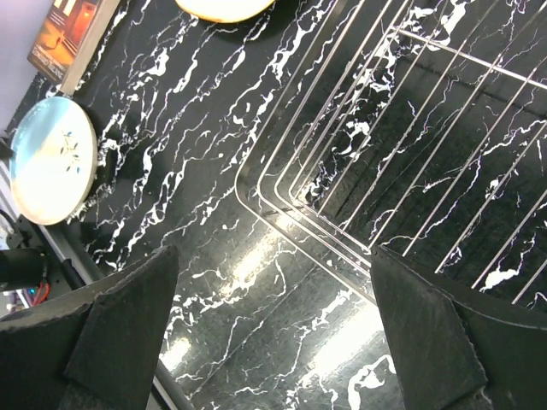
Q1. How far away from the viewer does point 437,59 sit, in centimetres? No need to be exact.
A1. Depth: 33 centimetres.

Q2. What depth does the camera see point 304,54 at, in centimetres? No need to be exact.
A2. It's 38 centimetres away.

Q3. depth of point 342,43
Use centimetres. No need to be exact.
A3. About 37 centimetres.

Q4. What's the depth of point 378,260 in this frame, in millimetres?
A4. Depth: 137 millimetres.

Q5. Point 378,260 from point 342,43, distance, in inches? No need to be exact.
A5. Approximately 12 inches.

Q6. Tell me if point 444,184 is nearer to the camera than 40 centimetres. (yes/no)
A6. yes

